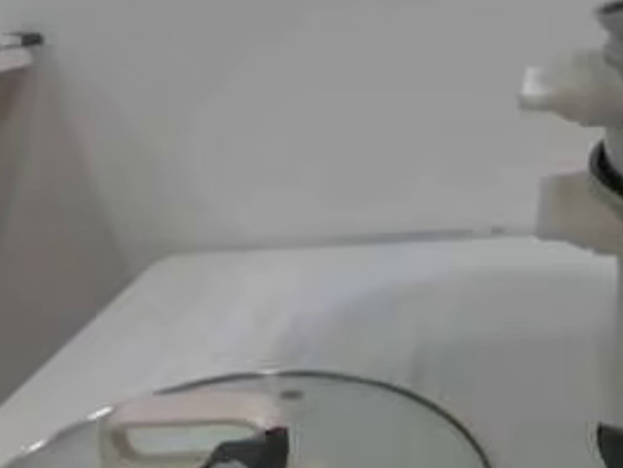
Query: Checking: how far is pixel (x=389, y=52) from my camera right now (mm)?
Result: I'd say 703 mm.
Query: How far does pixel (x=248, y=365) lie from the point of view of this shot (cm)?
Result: Estimated at 55.4 cm.
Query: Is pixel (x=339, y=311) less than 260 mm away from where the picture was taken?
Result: no
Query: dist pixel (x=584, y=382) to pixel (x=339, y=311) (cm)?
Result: Around 21.4 cm, point to point.
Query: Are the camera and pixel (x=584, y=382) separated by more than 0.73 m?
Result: no
